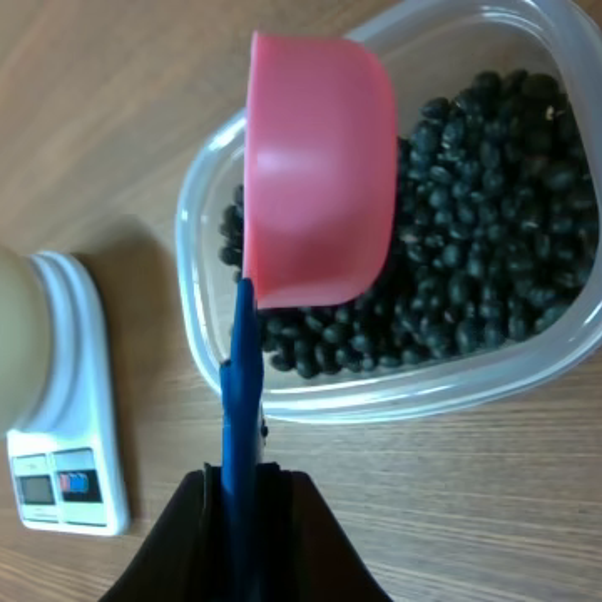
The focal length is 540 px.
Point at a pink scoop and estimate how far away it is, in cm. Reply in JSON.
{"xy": [321, 144], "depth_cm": 12.5}
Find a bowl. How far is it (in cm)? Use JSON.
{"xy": [500, 35], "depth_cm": 15.3}
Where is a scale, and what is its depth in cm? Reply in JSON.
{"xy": [66, 470], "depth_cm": 40.6}
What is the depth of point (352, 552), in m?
0.066
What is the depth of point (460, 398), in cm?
15.1
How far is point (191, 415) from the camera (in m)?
0.338
